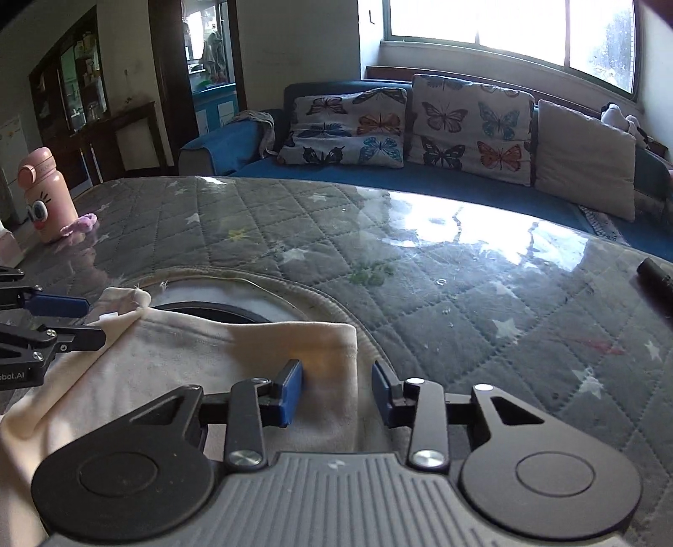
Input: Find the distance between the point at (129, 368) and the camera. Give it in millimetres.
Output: 175 millimeters
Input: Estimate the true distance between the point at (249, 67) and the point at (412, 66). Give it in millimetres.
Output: 1105 millimeters
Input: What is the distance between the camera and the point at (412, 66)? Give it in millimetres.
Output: 1717 millimeters
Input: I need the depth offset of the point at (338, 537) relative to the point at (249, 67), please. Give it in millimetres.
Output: -1525 millimeters
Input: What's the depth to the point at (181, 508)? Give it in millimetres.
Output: 38 millimeters
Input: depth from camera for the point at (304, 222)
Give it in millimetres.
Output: 306 millimeters
